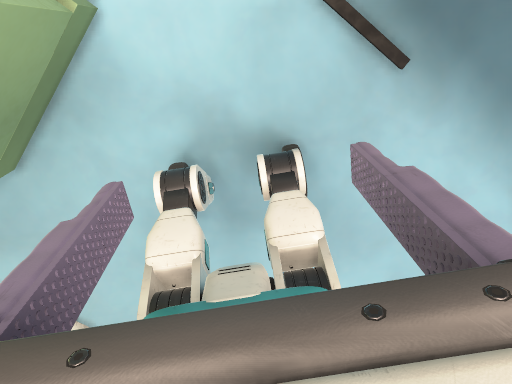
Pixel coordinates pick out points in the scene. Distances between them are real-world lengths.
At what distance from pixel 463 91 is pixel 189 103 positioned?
3.177 ft

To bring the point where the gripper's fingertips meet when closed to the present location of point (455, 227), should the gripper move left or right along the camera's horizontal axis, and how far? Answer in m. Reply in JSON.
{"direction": "right", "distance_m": 0.071}

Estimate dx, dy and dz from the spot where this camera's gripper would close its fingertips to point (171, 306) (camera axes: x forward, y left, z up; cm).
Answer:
(39.5, 13.1, -19.7)

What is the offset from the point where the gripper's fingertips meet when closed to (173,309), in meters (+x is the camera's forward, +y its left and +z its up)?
(0.384, 0.125, -0.198)

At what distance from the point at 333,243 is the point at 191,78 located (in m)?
0.86

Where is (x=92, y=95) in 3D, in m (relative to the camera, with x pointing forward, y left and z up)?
(1.224, 0.553, 0.327)

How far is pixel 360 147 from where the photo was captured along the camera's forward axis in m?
0.19

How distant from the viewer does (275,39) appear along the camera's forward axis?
1184 millimetres

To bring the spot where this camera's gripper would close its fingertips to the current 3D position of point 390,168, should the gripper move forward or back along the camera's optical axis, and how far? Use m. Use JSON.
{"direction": "back", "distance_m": 0.048}

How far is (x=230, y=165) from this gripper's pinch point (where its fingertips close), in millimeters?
1147

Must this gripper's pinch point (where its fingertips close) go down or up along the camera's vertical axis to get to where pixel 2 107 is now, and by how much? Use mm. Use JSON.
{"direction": "up", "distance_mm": 213}

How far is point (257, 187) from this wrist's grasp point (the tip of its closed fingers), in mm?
1181

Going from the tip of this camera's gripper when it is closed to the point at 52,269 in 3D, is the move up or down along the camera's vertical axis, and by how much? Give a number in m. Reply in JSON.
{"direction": "down", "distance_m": 0.033}

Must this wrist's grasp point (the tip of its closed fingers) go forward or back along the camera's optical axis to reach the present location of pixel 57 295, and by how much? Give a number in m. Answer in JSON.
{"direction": "back", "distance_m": 0.082}

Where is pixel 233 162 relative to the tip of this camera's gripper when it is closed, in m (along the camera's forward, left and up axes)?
(1.136, 0.074, 0.104)

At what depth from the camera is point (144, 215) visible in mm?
1411

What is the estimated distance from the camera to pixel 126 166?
132.9cm

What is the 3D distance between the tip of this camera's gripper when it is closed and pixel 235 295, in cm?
42.6

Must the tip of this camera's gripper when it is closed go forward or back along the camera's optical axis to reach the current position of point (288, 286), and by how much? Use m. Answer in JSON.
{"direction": "forward", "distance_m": 0.460}
